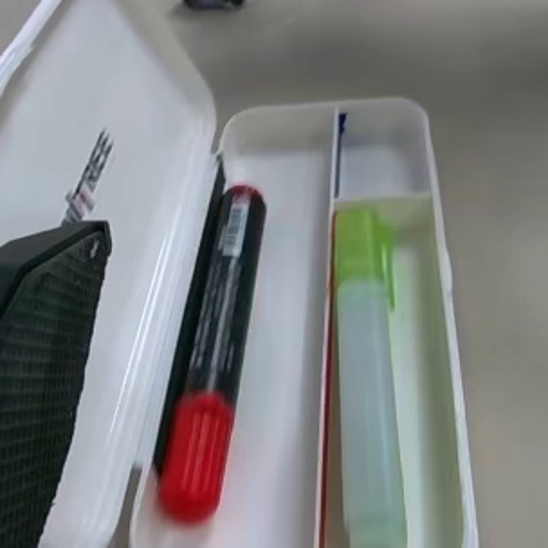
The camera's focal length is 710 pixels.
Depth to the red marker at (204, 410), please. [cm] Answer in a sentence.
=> Relative to the camera, the red marker at (204, 410) sits at a depth of 20.6 centimeters.
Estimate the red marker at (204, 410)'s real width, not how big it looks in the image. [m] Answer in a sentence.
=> In reality, the red marker at (204, 410) is 0.016 meters wide.
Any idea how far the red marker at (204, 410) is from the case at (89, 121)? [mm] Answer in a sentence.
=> In the real scene, the red marker at (204, 410) and the case at (89, 121) are separated by 93 millimeters, point to point.
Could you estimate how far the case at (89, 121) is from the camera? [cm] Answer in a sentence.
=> The estimated depth of the case at (89, 121) from the camera is 21.4 centimeters.
